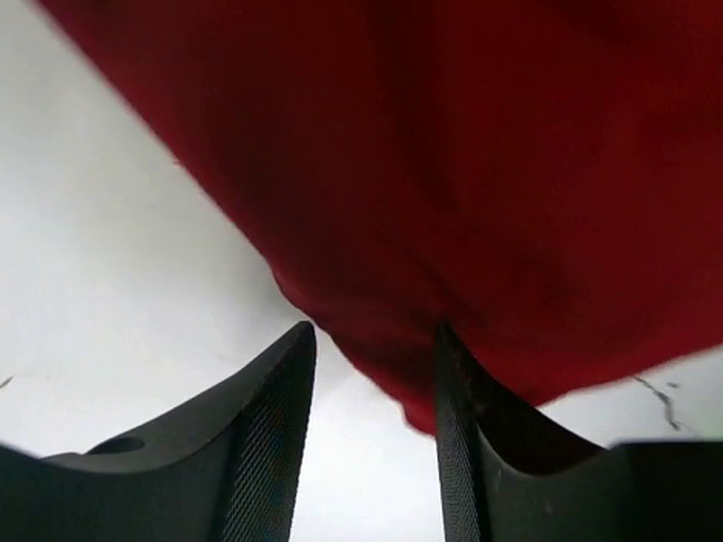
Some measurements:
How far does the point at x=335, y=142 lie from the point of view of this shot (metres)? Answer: Around 0.117 m.
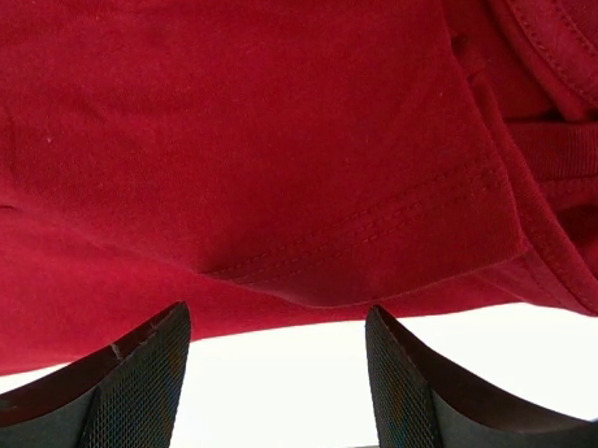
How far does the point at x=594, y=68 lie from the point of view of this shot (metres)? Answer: Around 0.131 m.
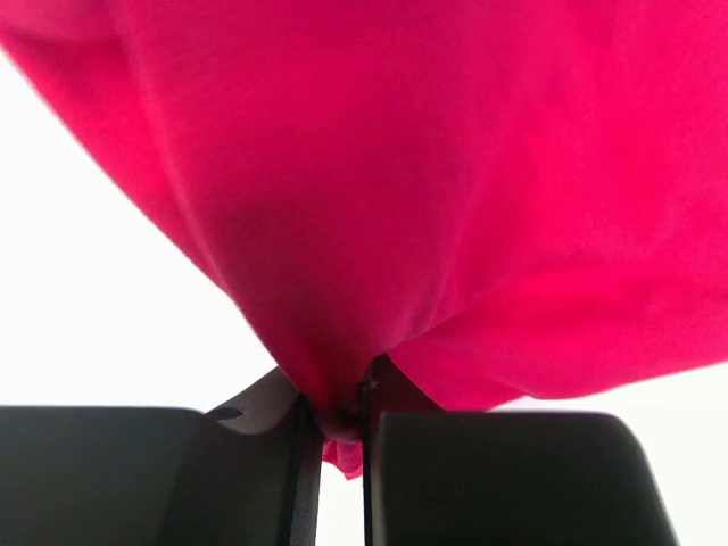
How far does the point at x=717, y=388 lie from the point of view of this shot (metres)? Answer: Around 0.202 m.
